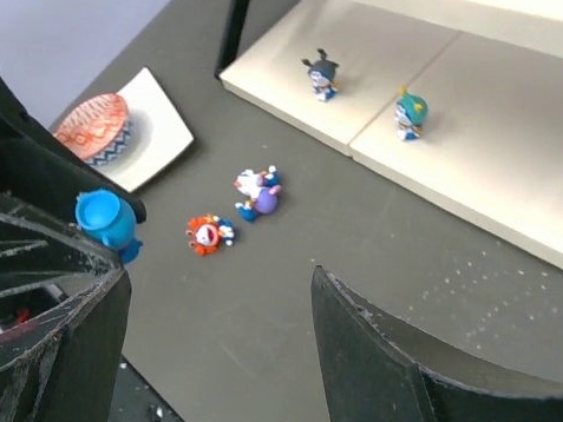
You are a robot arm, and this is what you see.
Relative to the gripper, the purple-headed toy at pixel <259, 191> is on the right.
The approach-axis offset between the TCP and the purple-headed toy at pixel <259, 191> is 25.5 cm.
The straight-line distance between the gripper tips and the orange-headed toy at pixel <208, 233> is 34.5 cm.
